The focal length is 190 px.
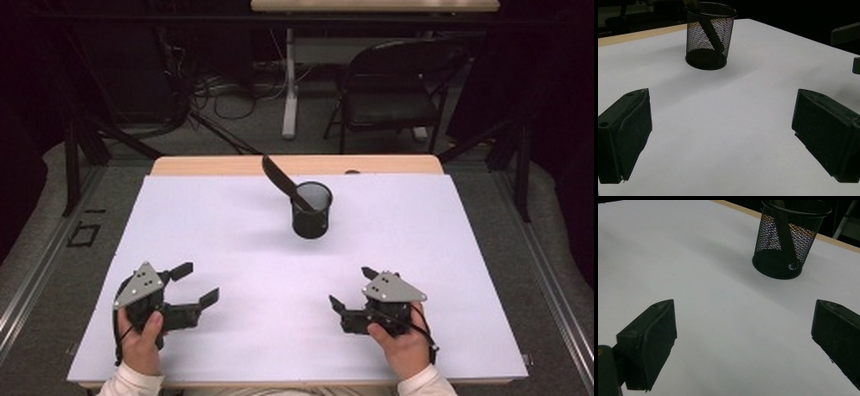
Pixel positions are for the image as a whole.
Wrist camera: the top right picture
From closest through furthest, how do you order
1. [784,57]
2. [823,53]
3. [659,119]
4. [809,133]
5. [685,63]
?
[809,133], [659,119], [685,63], [784,57], [823,53]

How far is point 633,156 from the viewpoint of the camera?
0.08 meters

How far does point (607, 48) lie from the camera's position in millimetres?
351

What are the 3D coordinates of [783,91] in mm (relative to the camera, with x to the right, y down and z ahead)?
(92, -10, 331)

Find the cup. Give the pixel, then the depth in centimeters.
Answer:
(708,36), 31.0 centimeters

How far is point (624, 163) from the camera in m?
0.07

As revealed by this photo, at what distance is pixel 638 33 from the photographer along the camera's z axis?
1.607 feet

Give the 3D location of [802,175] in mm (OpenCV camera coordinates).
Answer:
(77, 82, 205)

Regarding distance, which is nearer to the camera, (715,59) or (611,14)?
(715,59)

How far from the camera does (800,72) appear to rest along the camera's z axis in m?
0.40

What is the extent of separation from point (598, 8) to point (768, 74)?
5.111 ft

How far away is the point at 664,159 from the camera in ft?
0.62

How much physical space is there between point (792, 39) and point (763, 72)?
267 mm

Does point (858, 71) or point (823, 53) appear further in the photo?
point (823, 53)

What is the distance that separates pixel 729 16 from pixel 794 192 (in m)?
0.26

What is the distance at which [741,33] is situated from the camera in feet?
1.80

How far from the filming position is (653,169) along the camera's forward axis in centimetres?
17.7

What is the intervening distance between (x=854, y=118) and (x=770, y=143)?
0.527 feet
